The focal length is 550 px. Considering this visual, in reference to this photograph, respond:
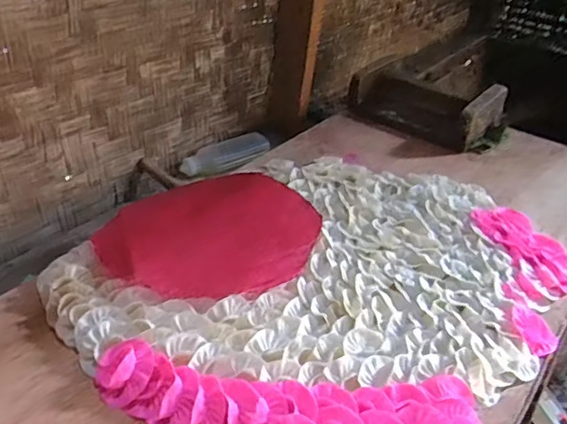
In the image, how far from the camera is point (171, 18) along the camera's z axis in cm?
105.4

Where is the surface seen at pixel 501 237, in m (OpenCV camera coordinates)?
(0.367, 0.043, 0.929)

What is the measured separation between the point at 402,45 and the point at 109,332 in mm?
1468

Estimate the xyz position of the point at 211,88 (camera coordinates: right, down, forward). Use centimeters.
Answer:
(-15.9, -27.7, 122.7)

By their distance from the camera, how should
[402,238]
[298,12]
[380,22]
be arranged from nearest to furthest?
[402,238]
[298,12]
[380,22]

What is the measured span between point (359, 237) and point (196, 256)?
11.01 inches

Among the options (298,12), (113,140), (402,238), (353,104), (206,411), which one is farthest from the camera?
(353,104)

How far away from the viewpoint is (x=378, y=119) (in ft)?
4.320

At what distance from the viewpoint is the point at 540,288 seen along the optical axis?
84.2 centimetres

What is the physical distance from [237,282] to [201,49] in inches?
23.35

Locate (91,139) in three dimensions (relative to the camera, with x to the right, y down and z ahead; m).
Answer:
(-0.358, -0.135, 1.026)

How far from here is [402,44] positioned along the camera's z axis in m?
1.825

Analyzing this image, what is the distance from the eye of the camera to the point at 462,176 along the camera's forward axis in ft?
3.590

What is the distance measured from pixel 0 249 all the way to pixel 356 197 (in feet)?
2.070

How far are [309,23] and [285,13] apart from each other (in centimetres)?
6.8

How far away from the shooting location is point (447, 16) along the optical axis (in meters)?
2.081

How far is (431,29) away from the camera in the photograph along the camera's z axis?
194.9cm

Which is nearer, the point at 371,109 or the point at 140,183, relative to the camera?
the point at 140,183

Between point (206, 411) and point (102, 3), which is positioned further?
point (102, 3)

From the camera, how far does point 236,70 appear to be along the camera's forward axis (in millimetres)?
1268

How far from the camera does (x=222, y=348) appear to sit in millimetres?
686

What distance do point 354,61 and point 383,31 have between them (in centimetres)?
16.7
